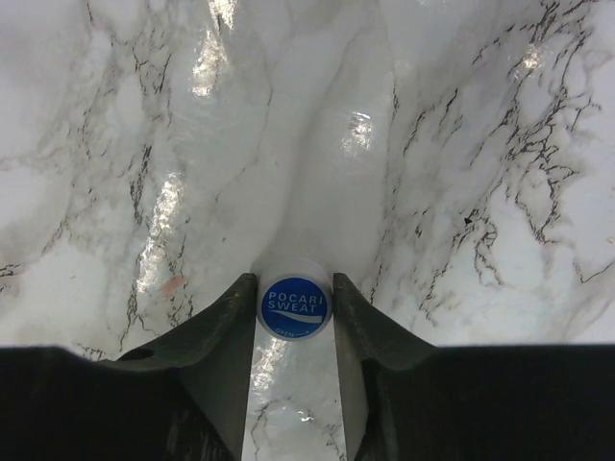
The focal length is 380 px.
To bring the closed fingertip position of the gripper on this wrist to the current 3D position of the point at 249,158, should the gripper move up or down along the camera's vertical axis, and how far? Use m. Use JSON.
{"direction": "up", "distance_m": 0.047}

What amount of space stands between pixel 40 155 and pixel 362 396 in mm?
144

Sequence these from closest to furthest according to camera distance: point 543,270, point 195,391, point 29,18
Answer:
point 195,391 → point 29,18 → point 543,270

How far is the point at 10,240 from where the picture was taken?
14.7 cm

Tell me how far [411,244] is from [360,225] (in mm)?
22

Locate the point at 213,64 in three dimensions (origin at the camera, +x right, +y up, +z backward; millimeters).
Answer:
(-34, 59, -133)

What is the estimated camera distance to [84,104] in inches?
5.32

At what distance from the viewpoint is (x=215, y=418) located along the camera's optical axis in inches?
3.36

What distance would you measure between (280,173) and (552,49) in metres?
0.108

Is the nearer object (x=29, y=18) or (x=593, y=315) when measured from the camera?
(x=29, y=18)

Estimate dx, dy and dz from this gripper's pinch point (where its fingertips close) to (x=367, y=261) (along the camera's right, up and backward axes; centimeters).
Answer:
(2.9, 0.8, -0.4)

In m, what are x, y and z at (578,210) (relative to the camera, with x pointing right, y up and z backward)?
(0.108, 0.009, -0.150)

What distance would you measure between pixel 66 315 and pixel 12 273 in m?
0.027

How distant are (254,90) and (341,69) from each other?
0.032 meters

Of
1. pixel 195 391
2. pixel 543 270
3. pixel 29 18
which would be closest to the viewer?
pixel 195 391

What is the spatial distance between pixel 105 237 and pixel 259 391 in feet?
0.302

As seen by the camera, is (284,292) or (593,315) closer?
(284,292)

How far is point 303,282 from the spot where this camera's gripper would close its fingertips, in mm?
13

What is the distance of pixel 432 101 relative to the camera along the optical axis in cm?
13.8

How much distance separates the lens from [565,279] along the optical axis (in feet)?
0.517

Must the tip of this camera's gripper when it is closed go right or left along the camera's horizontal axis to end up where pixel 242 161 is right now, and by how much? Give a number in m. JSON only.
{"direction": "left", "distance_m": 0.019}

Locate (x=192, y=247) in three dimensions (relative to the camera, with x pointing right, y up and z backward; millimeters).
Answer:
(-46, -6, -149)

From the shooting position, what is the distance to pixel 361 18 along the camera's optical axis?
131 millimetres

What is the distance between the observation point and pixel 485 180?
0.479 ft

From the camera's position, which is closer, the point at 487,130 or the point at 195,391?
the point at 195,391

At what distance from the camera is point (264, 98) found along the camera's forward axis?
0.447ft

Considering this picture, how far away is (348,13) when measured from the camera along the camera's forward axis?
0.130 m
